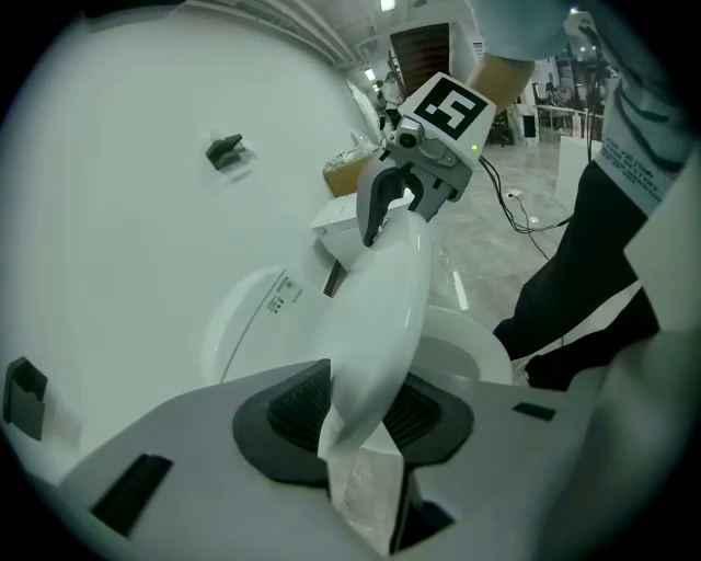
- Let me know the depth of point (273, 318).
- Roughly 16.0 inches.
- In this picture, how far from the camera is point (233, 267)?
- 23.6 inches or so.
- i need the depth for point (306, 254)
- I'd estimate 40.1 inches.
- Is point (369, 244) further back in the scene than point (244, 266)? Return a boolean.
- False
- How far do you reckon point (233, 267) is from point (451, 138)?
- The distance is about 29.9 inches.
